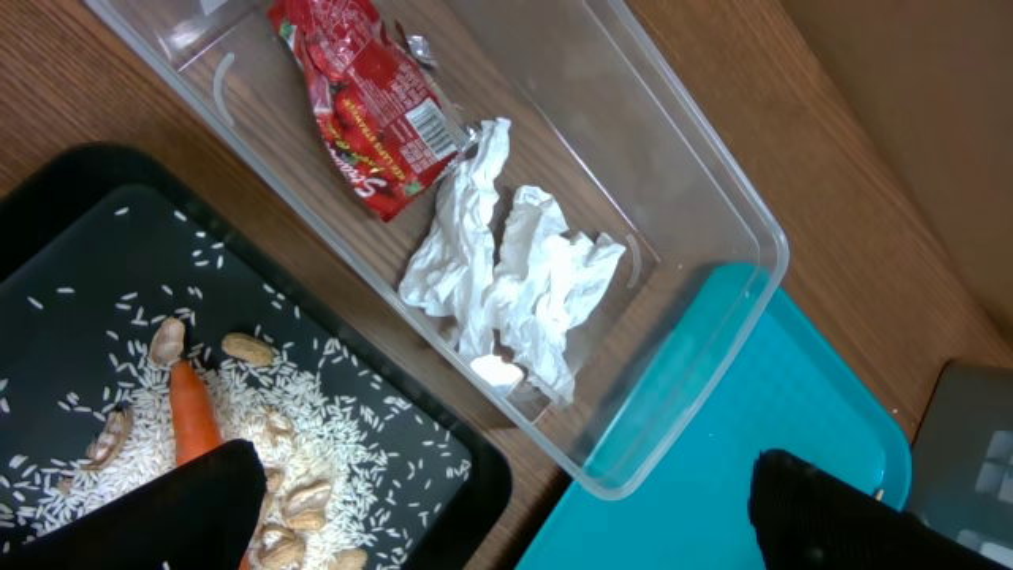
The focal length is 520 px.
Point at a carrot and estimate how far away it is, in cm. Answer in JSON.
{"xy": [195, 426], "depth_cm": 24.4}
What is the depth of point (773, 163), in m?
0.433
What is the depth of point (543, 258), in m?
0.318
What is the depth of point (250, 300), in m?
0.274
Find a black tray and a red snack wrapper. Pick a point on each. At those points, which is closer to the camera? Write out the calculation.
Black tray: pixel (103, 176), depth ≈ 24.9 cm
Red snack wrapper: pixel (391, 141), depth ≈ 27.9 cm
Compare the depths: 24.9 < 27.9
Answer: black tray
